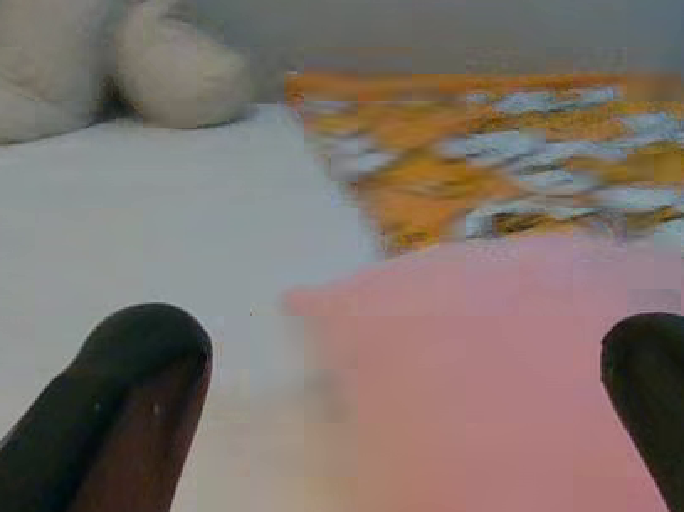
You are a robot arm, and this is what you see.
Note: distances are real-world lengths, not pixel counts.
range the point at (239, 121) to the point at (484, 220): 49.7 centimeters
camera-to-point at (239, 121) distance: 105.8 centimeters
range to the point at (540, 487): 20.8 centimeters
